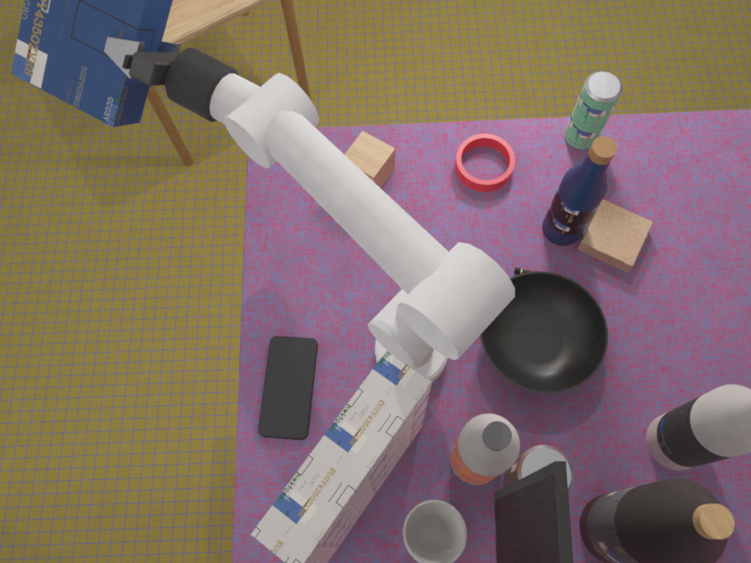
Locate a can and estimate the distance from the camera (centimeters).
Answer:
(592, 109), 100.6 centimeters

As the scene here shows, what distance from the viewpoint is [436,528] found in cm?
90.7

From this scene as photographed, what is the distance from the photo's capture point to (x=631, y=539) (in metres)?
0.716

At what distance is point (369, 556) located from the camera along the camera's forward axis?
0.901 m

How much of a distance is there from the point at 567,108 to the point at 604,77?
1.020 metres

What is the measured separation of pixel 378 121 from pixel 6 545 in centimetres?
141.5

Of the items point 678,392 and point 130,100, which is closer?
point 130,100

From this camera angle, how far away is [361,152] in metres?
1.048

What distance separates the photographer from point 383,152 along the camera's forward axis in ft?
3.436

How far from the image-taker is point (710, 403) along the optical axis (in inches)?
30.22

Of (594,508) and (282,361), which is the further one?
(282,361)

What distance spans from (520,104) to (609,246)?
1.067 meters

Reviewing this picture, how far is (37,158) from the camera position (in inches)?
77.07

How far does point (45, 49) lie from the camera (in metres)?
0.887

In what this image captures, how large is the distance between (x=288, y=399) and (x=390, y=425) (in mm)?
323

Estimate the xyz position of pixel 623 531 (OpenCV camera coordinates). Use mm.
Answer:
(262, 266, 736)

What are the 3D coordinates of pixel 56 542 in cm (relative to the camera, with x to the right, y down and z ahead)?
(-73.1, 59.8, 159.2)

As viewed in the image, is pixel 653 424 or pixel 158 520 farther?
pixel 158 520
